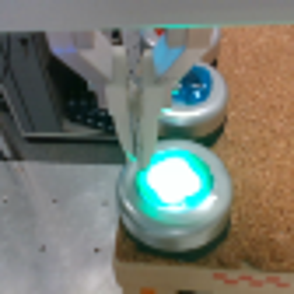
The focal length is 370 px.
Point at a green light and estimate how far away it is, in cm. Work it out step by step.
Position in the image: (176, 176)
Edges: (138, 178), (211, 178)
Size in pixels = 211 - 138 = 73 px
Real size ≈ 4.2 cm
Distance from the camera = focal length · real size / size in pixels = 370 · 4.2 / 73 = 21.3 cm
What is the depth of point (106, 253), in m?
0.66
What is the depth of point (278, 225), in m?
0.23
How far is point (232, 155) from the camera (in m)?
0.27
